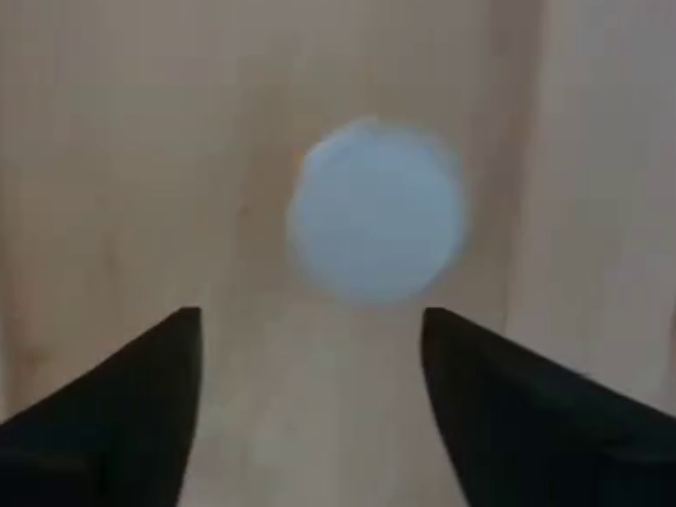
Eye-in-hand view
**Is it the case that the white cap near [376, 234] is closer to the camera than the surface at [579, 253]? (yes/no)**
Yes

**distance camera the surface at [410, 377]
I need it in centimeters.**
About 17.0 centimeters

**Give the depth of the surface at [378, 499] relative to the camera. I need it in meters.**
About 0.179 meters

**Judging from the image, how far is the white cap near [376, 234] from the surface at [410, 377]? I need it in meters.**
About 0.081 meters

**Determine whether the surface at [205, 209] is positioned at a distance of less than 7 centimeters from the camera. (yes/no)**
No

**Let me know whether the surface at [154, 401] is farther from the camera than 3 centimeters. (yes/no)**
Yes

